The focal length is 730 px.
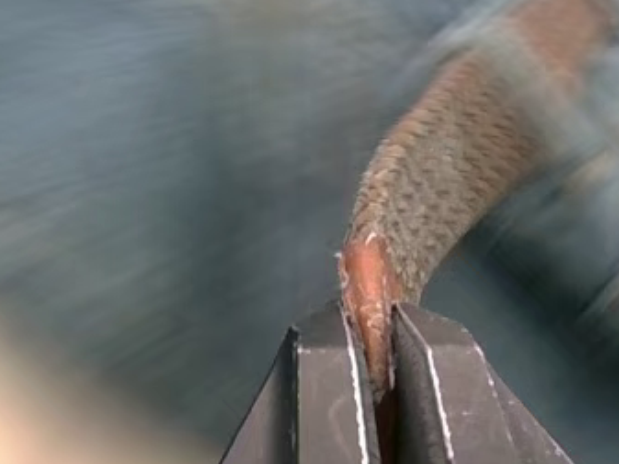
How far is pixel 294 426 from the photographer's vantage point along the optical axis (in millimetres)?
67

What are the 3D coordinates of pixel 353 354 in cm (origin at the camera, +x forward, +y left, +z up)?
(7.5, -0.5, -1.3)

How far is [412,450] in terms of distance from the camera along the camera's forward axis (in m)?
0.071

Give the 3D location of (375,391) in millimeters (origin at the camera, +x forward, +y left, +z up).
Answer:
(79, -7, -18)

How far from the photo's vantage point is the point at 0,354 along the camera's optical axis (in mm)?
115

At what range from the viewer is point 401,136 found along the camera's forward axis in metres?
0.122

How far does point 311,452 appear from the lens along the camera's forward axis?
6.4cm

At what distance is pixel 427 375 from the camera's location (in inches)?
2.87

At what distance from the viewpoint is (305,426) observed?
6.6 cm

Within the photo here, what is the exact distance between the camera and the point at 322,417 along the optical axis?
2.65 inches

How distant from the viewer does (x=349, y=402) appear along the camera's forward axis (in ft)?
0.226
